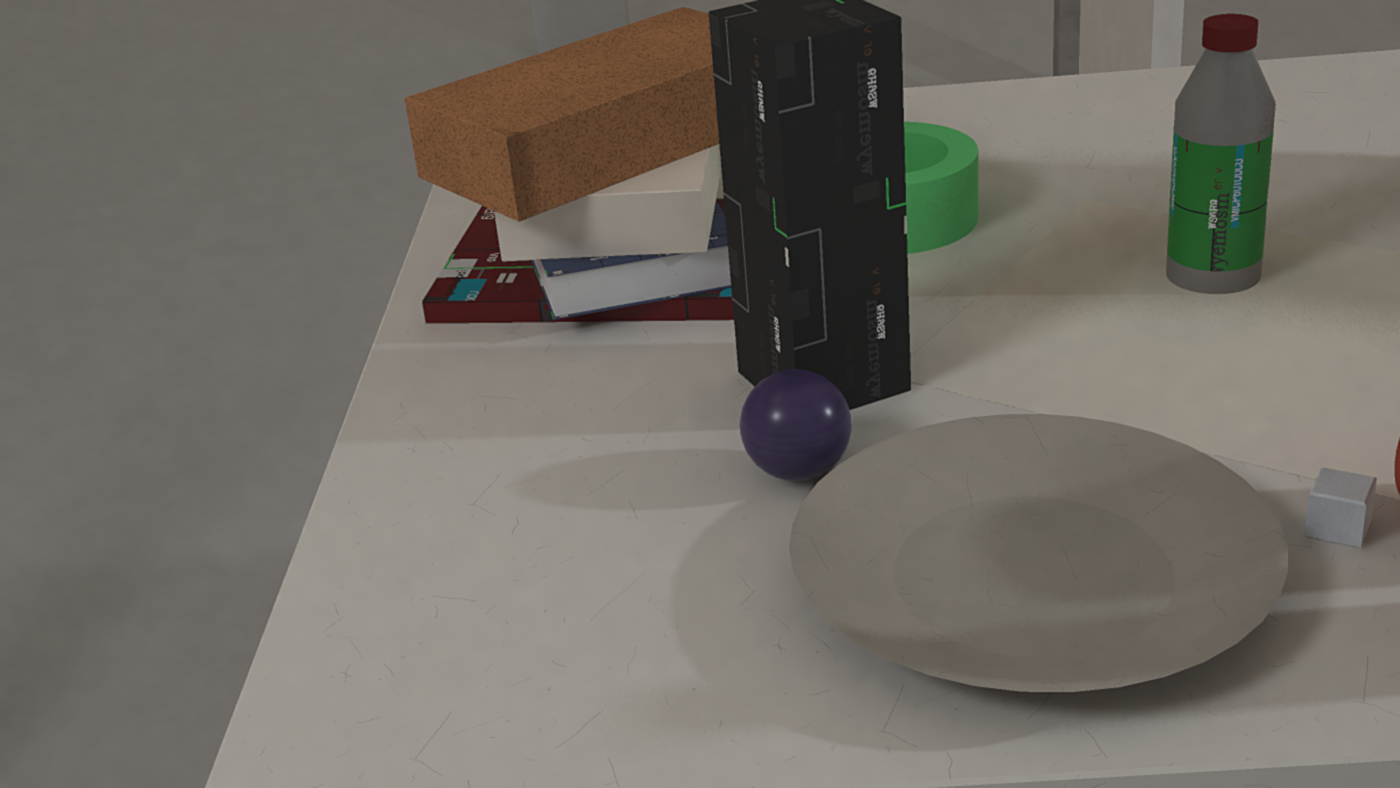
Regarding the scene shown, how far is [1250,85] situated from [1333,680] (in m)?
0.391

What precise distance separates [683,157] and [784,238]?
19.7 cm

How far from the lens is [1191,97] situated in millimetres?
970

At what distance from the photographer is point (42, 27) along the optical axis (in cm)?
485.4

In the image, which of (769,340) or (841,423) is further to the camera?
(769,340)

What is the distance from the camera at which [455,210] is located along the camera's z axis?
1225 mm

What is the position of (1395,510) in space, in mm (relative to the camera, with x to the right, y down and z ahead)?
(329, 55, 802)

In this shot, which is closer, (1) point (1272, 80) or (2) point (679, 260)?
(2) point (679, 260)

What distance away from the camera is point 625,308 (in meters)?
1.041

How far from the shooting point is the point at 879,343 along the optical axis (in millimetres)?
916

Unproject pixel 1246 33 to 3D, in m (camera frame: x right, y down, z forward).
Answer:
(0.305, -0.201, 0.947)

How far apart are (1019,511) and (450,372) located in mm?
361

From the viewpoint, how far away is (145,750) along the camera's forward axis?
201.0 cm

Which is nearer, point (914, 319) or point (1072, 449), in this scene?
point (1072, 449)

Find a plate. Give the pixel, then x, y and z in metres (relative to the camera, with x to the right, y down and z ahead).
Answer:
(1039, 553), at (0.158, 0.074, 0.789)

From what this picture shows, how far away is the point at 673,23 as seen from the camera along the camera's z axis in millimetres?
1110

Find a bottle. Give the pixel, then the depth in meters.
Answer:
[1221, 163], 0.971 meters

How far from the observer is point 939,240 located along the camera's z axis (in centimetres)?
109.8

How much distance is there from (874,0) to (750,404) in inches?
146.59
